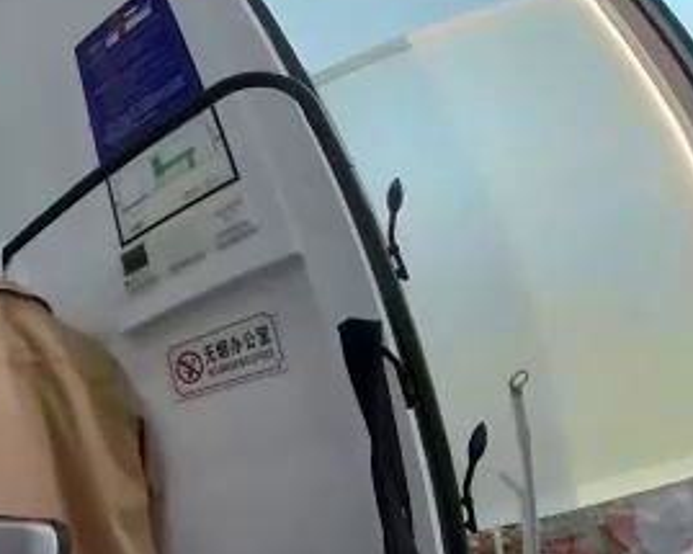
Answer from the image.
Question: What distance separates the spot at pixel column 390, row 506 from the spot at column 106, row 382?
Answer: Around 630 millimeters, point to point.

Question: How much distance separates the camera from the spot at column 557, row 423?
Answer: I'd estimate 890 millimeters.

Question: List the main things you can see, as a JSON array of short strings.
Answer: ["no-smoking sign", "dark blue poster", "framed diagram with a green shape", "black curved bar", "tan fabric", "black hanging strip", "two dark hook-like fittings", "pale pole with a ring at the top", "large pale panel", "white wall"]

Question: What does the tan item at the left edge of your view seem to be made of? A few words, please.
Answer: Fabric, by the look of it.

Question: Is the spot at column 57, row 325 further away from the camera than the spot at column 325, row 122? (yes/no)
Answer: Yes

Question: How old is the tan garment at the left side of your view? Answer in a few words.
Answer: Can't tell from a photo.

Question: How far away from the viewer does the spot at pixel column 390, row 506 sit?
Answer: Its depth is about 351 millimeters.

